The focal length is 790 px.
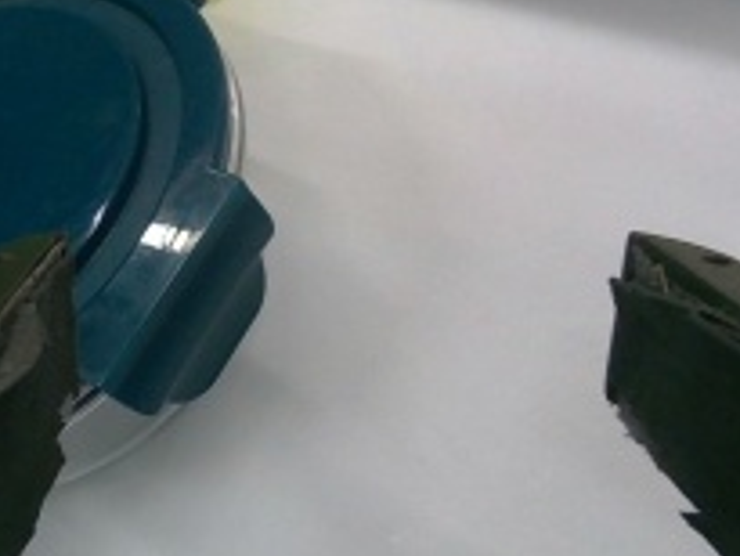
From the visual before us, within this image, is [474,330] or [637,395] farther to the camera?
[474,330]

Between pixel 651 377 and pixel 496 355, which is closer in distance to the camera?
pixel 651 377

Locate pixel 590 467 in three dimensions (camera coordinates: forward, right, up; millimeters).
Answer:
(186, 49, -42)

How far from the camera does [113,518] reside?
19.8 centimetres

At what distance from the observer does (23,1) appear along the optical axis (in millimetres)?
201

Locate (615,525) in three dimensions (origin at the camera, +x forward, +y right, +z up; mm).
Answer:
(180, 52, -53)

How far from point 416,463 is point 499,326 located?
4.1cm

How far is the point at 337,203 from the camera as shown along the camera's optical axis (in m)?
0.234

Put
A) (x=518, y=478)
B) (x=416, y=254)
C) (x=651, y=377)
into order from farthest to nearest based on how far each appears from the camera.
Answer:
(x=416, y=254), (x=518, y=478), (x=651, y=377)

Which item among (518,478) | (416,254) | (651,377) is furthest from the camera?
(416,254)

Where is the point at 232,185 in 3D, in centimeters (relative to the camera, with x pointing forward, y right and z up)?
(15.4, -2.8, 1.8)

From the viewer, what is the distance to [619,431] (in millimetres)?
189

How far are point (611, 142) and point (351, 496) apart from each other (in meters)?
0.121

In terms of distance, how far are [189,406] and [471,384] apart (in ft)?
0.244

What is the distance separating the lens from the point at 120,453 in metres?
0.204

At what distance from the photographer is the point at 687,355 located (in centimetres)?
9.0

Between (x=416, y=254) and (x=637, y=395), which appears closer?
(x=637, y=395)

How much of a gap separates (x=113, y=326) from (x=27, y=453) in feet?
0.204

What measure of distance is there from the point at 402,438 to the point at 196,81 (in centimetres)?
9.9

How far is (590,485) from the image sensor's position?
0.185 metres

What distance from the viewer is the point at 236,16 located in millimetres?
282

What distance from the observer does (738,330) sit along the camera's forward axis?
82 mm

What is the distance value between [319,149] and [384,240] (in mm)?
40
